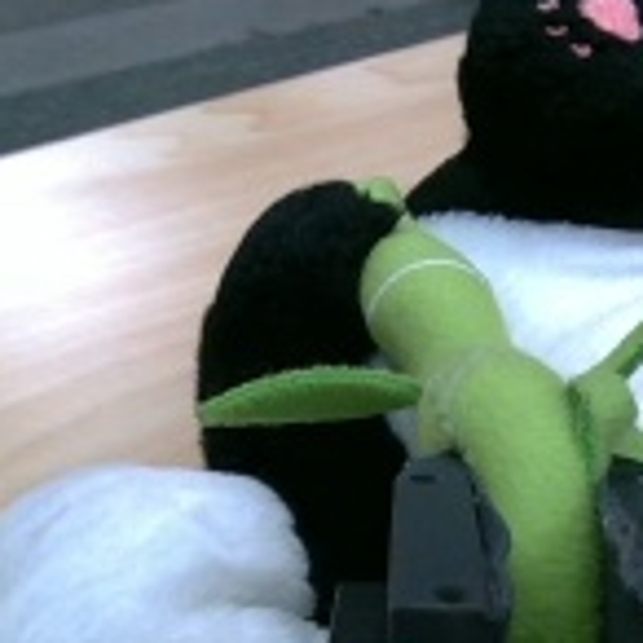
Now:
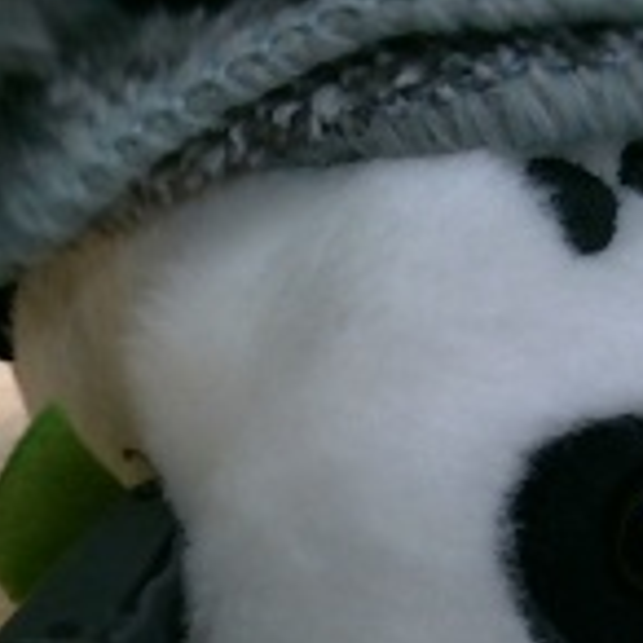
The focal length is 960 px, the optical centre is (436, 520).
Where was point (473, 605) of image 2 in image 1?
out of view
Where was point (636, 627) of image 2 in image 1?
out of view
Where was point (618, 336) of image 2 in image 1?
out of view
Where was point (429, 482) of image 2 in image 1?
out of view
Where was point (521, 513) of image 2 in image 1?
out of view
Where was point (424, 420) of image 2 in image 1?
out of view
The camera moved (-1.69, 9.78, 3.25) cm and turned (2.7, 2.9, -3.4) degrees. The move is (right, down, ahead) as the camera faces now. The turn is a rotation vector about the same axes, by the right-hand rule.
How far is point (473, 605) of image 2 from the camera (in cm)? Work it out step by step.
In image 1: out of view, so can't triangulate
Estimated depth ≈ 6.8 cm
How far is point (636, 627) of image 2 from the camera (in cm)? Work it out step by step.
In image 1: out of view, so can't triangulate
Estimated depth ≈ 7.0 cm
